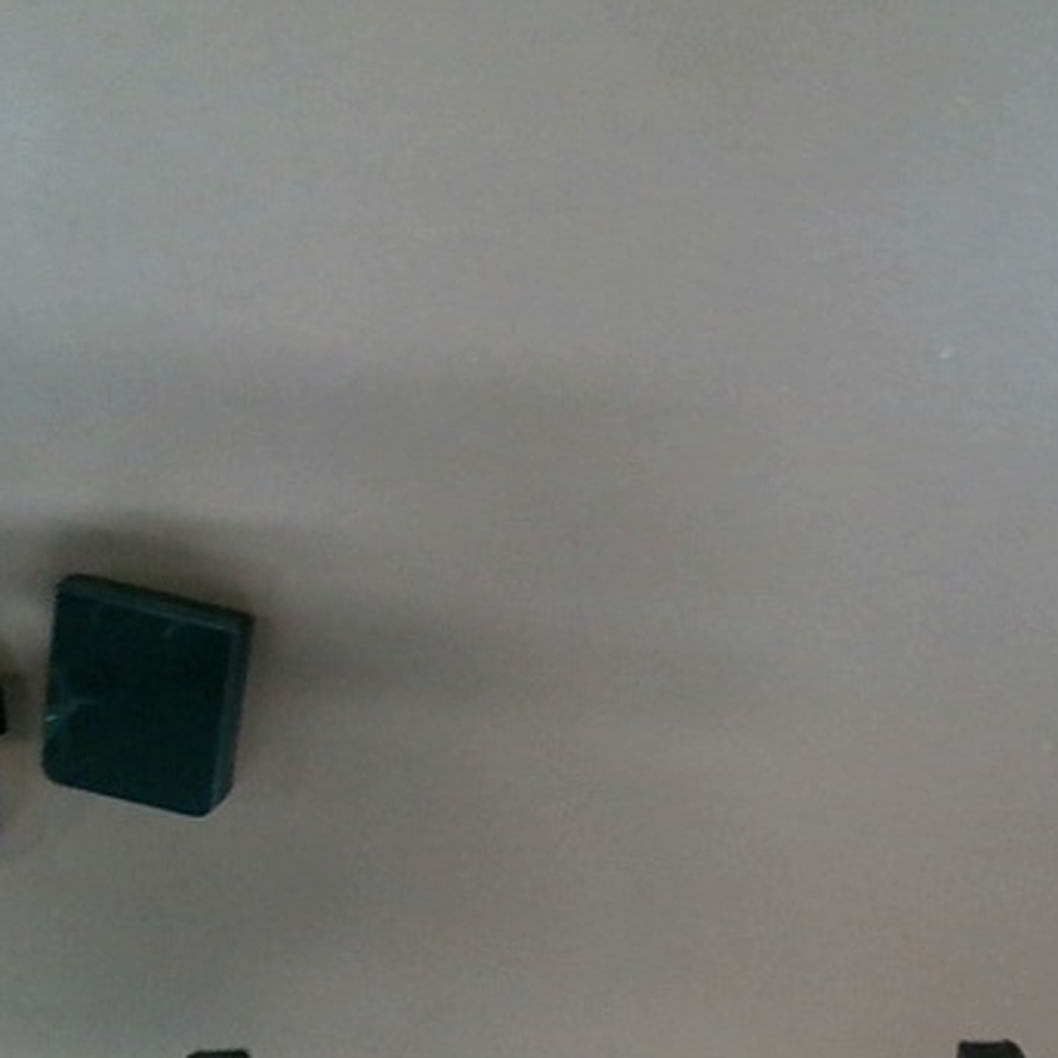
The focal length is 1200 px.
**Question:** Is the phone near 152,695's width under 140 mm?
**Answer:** yes

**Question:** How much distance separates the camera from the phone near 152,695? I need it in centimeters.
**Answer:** about 45.1 cm

